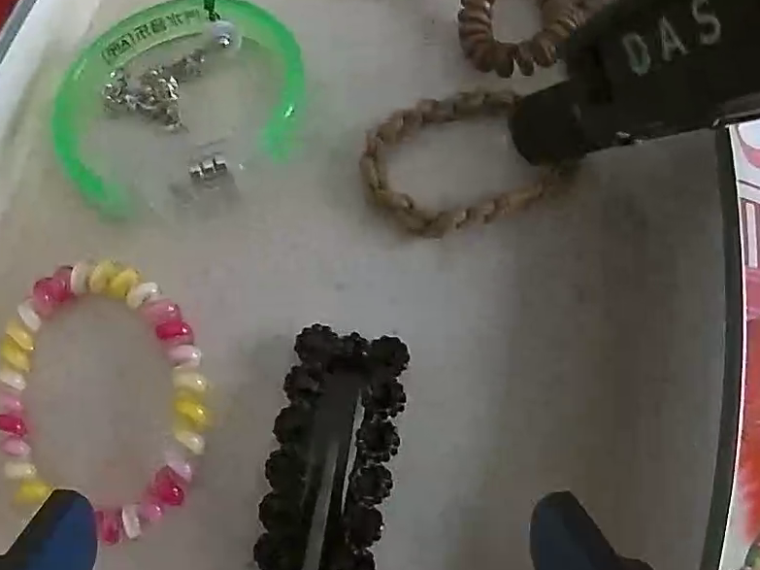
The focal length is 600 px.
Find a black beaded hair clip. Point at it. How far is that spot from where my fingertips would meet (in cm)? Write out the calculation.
Where the fingertips would meet: at (311, 489), depth ≈ 13.1 cm
Black beaded hair clip: at (313, 556), depth ≈ 13.2 cm
Forward = object depth − fingertip depth = 13.2 − 13.1 = 0.1 cm
Right of the fingertips ≈ 0.1 cm
Down from the fingertips ≈ 1.7 cm
Distance = √(forward² + right² + down²) = √(0.1² + 0.1² + 1.7²) = 1.7 cm
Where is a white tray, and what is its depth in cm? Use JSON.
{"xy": [573, 337], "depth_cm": 14.8}
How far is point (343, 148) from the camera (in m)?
0.162
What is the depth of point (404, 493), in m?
0.141
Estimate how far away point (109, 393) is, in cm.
14.8
